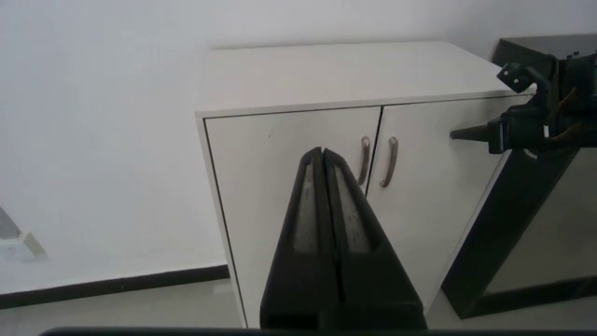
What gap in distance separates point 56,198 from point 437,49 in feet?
2.87

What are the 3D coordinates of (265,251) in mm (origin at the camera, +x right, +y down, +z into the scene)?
(-54, 135, 520)

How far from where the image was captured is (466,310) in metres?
0.85

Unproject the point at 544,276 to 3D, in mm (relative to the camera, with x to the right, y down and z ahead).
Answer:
(663, 281, 818)

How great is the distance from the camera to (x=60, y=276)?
0.85 meters

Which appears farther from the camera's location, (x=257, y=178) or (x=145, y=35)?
(x=145, y=35)

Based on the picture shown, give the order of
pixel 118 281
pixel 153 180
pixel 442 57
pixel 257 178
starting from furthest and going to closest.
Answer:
pixel 118 281 → pixel 153 180 → pixel 442 57 → pixel 257 178

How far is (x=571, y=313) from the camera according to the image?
93.4cm

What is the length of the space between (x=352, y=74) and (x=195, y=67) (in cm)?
30.6

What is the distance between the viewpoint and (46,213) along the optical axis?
2.358ft

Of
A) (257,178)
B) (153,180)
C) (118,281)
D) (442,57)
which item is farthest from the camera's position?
(118,281)

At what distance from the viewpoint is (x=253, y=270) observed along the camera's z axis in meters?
0.54

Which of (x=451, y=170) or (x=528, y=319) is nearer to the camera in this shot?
(x=451, y=170)

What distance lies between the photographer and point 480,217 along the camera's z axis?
0.74 m

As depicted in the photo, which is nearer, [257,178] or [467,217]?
[257,178]

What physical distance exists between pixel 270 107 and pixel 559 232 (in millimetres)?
730

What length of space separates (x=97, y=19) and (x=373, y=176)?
0.53m

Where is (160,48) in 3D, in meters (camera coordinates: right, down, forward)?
(-0.247, -0.224, 0.552)

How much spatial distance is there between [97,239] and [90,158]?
0.26 m

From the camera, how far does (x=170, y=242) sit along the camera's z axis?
840mm

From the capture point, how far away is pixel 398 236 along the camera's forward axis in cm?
57.6

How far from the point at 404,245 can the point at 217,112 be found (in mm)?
441

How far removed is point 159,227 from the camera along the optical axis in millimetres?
802
